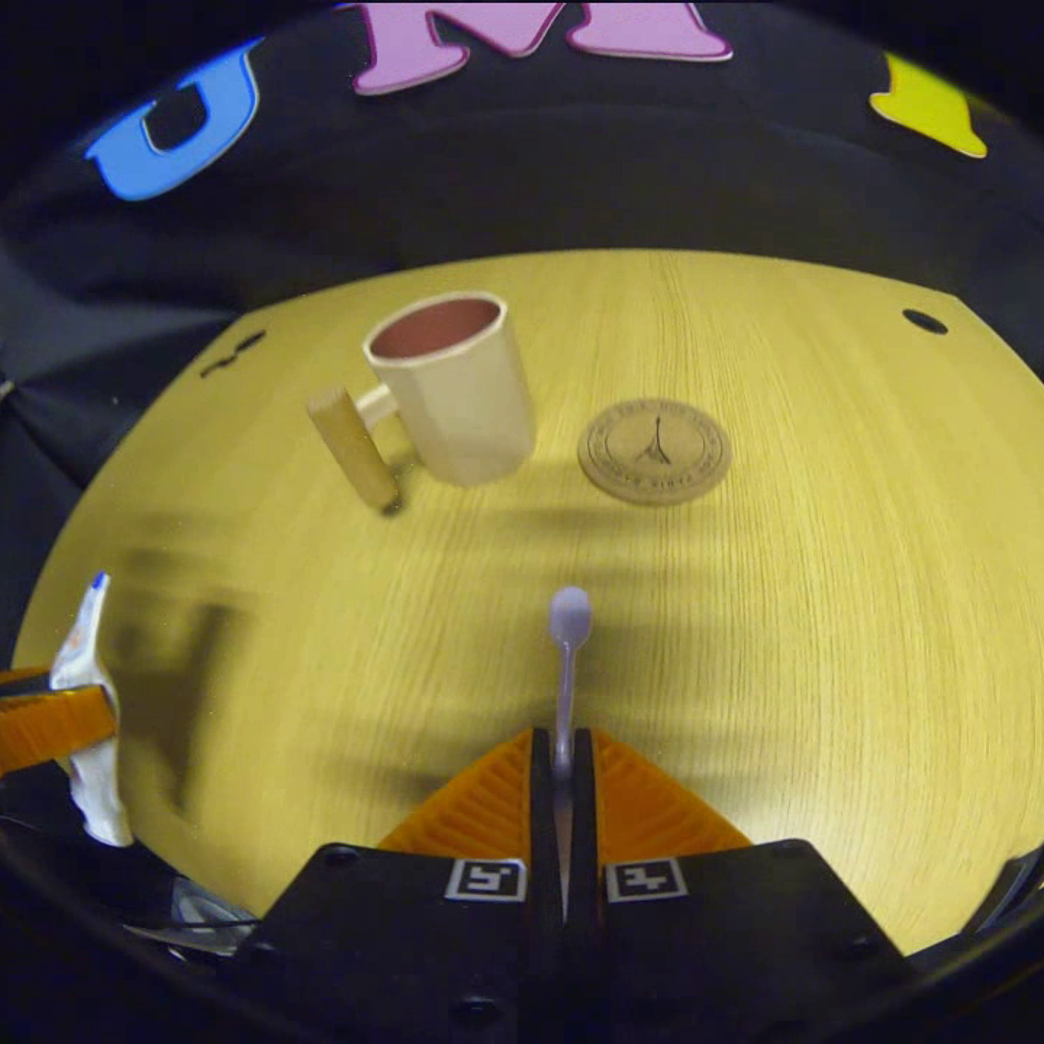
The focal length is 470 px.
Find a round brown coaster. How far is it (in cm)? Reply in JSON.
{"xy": [653, 447], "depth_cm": 26.1}
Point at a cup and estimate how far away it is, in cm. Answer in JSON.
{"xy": [466, 389], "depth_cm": 20.7}
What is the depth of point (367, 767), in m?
0.184
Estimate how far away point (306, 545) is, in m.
0.267
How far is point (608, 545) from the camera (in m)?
0.232
